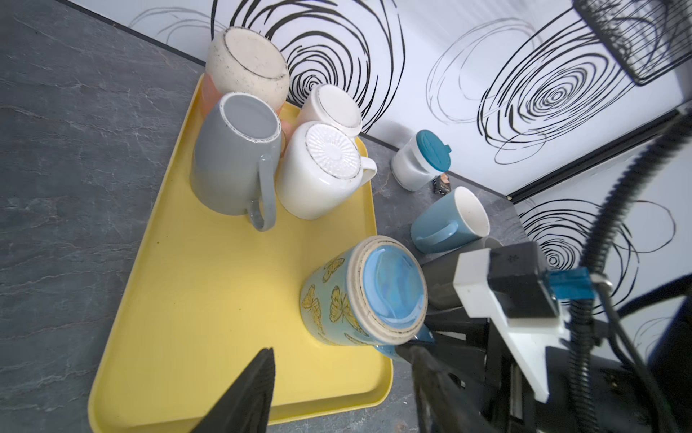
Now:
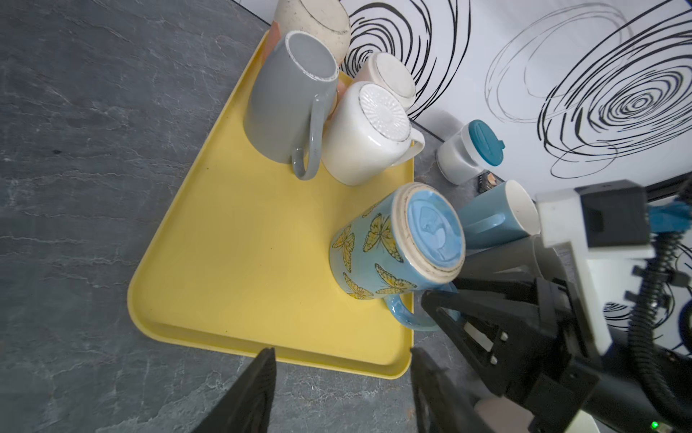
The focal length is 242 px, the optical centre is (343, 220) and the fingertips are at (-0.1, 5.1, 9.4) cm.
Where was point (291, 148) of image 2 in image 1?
[245, 202]
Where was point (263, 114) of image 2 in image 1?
[210, 178]
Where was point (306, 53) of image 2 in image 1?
[244, 118]
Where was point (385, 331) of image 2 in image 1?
[365, 359]
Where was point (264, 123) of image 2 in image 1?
[212, 185]
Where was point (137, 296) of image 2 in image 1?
[100, 406]
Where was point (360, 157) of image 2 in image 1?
[316, 197]
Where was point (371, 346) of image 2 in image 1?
[353, 377]
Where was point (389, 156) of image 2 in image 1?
[344, 192]
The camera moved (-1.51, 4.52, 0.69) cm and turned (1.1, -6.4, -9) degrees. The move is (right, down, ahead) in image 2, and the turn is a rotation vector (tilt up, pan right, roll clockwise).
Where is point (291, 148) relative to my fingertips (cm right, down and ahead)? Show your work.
Same point in image 1: (245, 202)
Lens distortion: small, but non-square pixels can throw off triangulation
Depth ≈ 26.1 cm
Right of the camera ≈ -5.6 cm
Down from the camera ≈ -7.2 cm
Offset = (right, down, depth) - fingertips = (-5.6, -7.2, 26.1) - (-0.1, 5.1, 9.4) = (-5.5, -12.3, 16.7) cm
Between the fingers? no
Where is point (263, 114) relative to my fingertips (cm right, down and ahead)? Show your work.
Same point in image 1: (210, 178)
Lens distortion: small, but non-square pixels can throw off triangulation
Depth ≈ 23.5 cm
Right of the camera ≈ -7.8 cm
Down from the camera ≈ -9.6 cm
Offset = (right, down, depth) - fingertips = (-7.8, -9.6, 23.5) - (-0.1, 5.1, 9.4) = (-7.7, -14.7, 14.1) cm
Between the fingers? no
